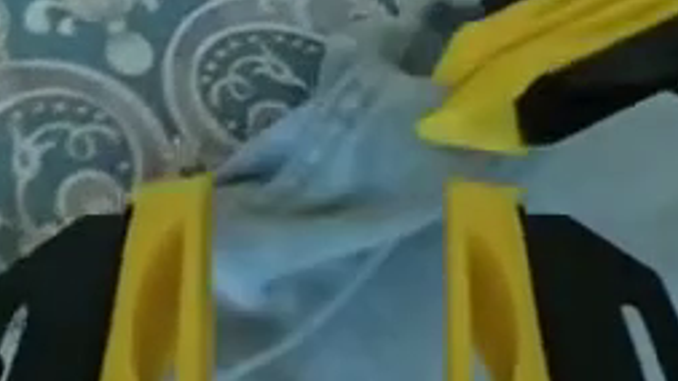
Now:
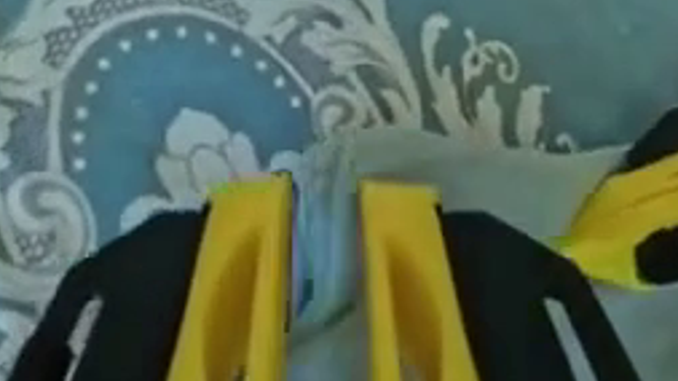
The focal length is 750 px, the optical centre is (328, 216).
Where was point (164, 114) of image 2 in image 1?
out of view
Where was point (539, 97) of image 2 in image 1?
out of view
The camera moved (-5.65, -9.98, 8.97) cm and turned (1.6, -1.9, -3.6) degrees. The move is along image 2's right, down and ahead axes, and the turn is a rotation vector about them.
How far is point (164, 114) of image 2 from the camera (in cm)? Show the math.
In image 1: out of view, so can't triangulate
Depth by eye ~ 27.4 cm
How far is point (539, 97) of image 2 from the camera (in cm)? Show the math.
In image 1: out of view, so can't triangulate
Depth by eye ~ 36.2 cm
